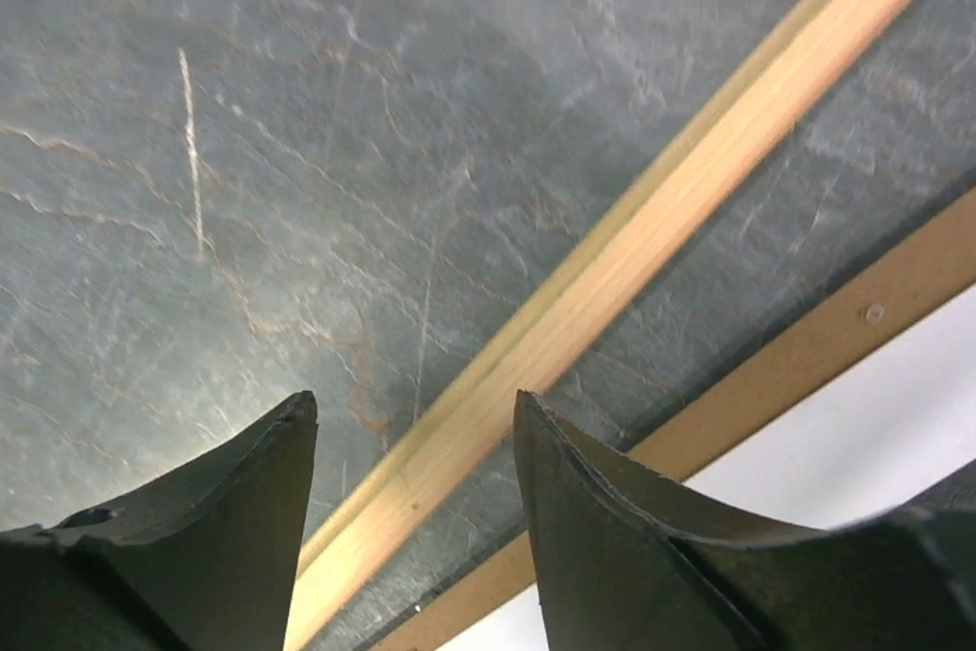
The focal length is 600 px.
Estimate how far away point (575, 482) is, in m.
0.090
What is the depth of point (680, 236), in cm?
17.2
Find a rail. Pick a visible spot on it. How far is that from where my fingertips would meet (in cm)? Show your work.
Where the fingertips would meet: at (413, 403), depth ≈ 14.9 cm
Rail: at (609, 262), depth ≈ 17.4 cm
Forward = object depth - fingertip depth = 17.4 - 14.9 = 2.5 cm
Right of the fingertips ≈ 5.7 cm
Down from the fingertips ≈ -3.8 cm
Distance = √(forward² + right² + down²) = √(2.5² + 5.7² + (-3.8)²) = 7.3 cm
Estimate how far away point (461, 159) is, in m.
0.185
